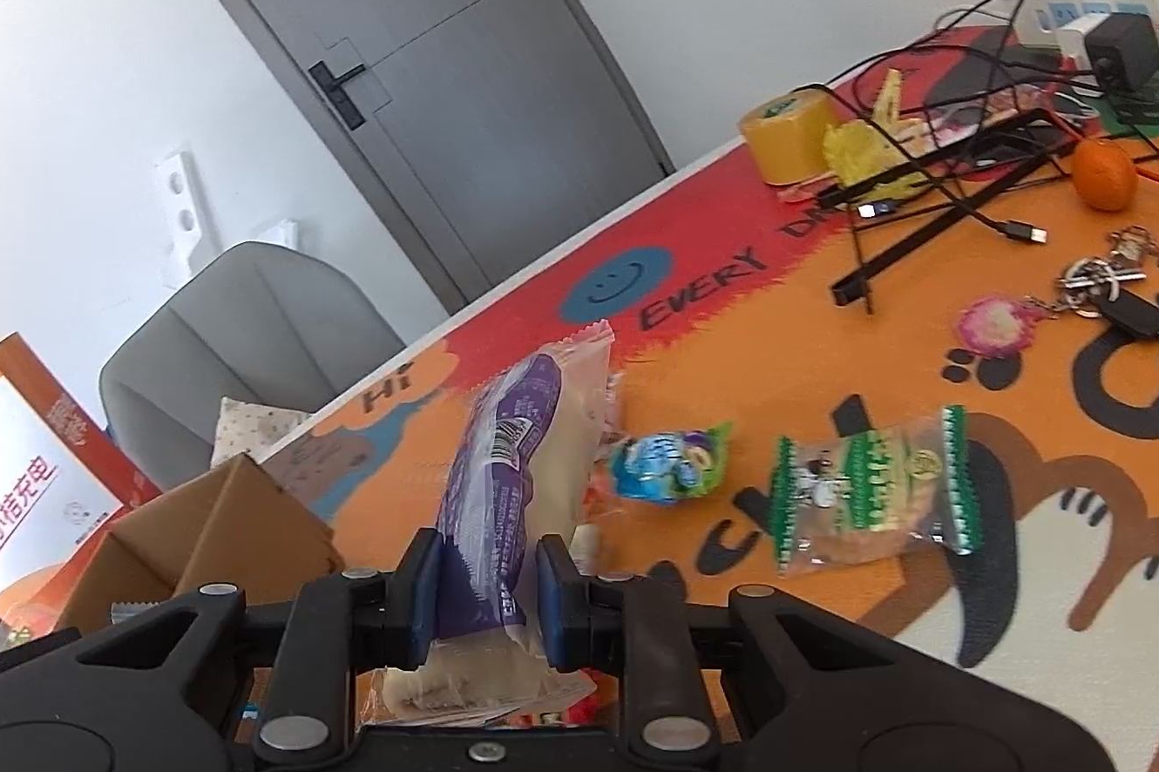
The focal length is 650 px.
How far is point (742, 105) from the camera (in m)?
1.263
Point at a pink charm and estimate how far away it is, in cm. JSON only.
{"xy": [997, 325], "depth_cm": 22.8}
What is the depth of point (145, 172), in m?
1.725
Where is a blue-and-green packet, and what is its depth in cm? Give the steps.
Position in the image: (670, 464)
Opposite edges: (610, 476), (725, 460)
Apparent span = sqrt((725 - 610)^2 + (476 - 460)^2) = 116 px
Actual span ≈ 5.1 cm
Depth = focal length * actual span / apparent span = 650 * 5.1 / 116 = 28.6 cm
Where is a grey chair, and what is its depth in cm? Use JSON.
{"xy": [243, 355], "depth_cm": 101.6}
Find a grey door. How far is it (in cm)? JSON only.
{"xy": [435, 59], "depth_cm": 173.9}
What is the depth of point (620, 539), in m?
0.284
